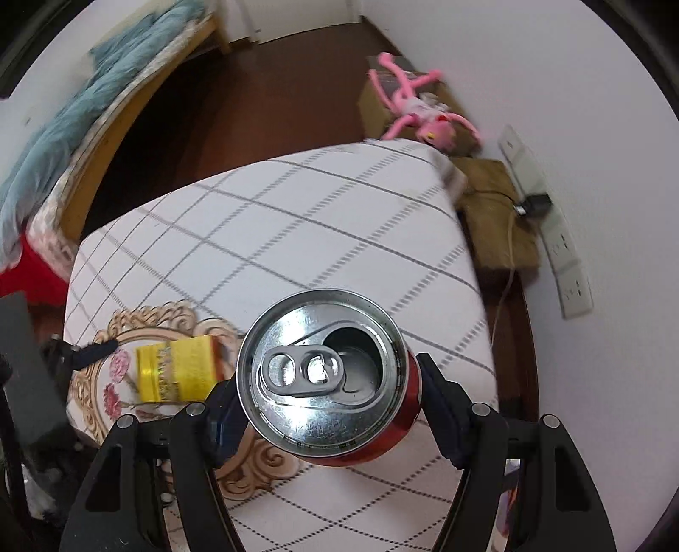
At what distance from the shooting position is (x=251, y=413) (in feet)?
0.241

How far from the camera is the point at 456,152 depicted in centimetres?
61.4

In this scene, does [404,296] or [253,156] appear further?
[253,156]

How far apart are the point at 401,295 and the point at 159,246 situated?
10.37 inches

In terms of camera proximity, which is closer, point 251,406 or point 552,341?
point 251,406

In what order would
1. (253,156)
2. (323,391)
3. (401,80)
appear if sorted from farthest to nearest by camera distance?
(253,156) > (401,80) > (323,391)

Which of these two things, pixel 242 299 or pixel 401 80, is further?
pixel 401 80

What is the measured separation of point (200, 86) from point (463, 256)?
1.928 metres

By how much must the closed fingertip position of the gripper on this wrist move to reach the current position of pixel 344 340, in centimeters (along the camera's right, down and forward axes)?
(0.1, -2.0, -4.7)

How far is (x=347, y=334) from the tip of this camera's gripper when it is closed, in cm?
5.3

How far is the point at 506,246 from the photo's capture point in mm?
430

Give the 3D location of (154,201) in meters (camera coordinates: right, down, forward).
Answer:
(-0.244, -0.115, 0.272)

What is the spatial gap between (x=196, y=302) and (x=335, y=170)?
0.186 meters

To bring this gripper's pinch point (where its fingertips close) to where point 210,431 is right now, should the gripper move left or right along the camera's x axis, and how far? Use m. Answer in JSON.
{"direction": "left", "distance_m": 0.041}

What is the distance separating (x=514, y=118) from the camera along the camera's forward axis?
1.289ft

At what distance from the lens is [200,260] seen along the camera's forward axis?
0.233m

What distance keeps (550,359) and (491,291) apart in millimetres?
238

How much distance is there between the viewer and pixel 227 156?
34.57 inches

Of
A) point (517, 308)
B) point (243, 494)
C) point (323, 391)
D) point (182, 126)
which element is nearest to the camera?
point (323, 391)

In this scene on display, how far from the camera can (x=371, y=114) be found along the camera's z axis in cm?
67.3

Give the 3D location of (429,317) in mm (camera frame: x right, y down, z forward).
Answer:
(70, 22, 193)

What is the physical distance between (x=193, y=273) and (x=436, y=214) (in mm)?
237

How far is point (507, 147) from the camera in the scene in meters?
0.457

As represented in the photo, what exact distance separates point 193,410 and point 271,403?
0.090 feet

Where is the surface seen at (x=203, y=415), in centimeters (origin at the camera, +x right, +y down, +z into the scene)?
(-4.3, 4.1, 6.8)

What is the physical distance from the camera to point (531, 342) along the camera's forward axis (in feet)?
1.610

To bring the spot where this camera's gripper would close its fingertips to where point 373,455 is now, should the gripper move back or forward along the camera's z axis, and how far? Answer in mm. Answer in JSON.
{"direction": "back", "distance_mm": 48}
